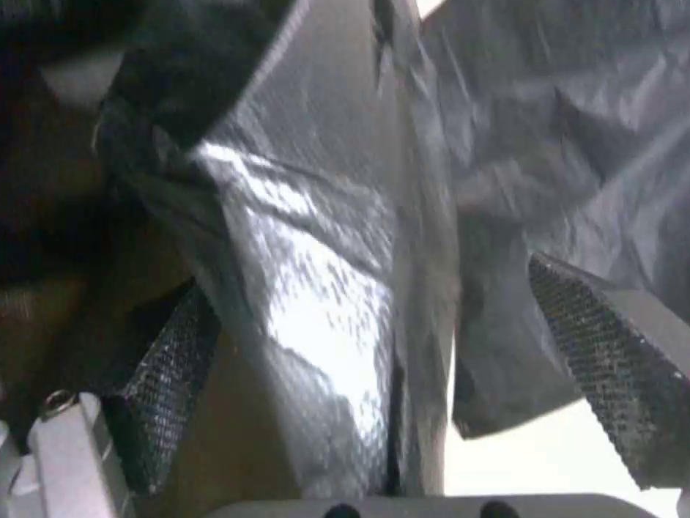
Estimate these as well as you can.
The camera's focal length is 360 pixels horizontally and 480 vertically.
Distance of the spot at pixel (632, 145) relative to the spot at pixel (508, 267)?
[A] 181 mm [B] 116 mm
B
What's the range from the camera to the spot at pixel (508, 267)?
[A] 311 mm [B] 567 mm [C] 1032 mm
A
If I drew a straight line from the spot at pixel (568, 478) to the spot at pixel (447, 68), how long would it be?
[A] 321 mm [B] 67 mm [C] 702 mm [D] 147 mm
A
